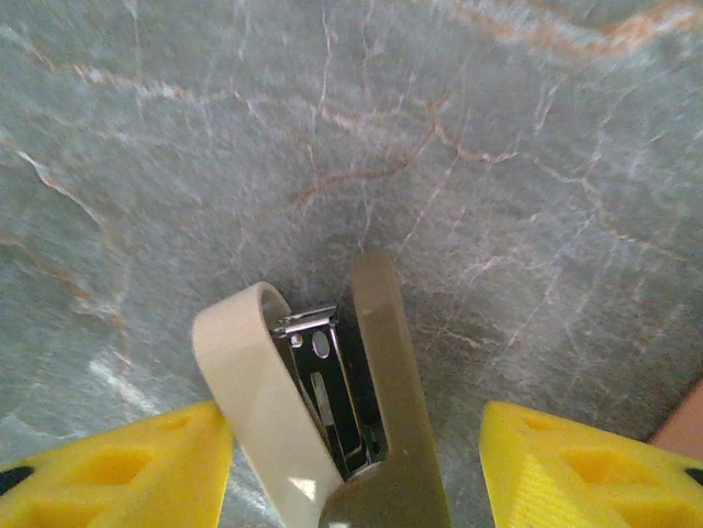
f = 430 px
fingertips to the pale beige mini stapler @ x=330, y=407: 1.1 centimetres
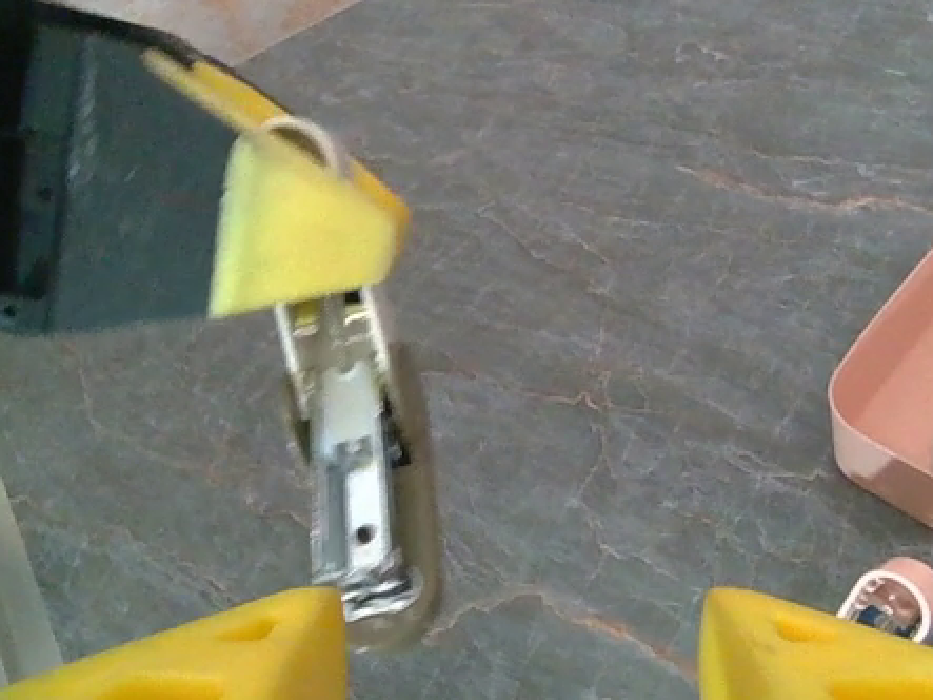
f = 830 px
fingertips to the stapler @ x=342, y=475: 9.4 centimetres
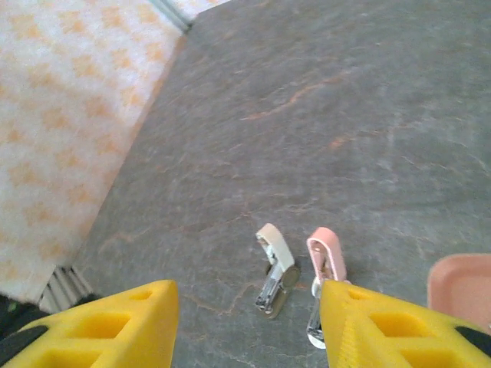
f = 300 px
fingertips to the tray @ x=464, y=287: 21.7 centimetres
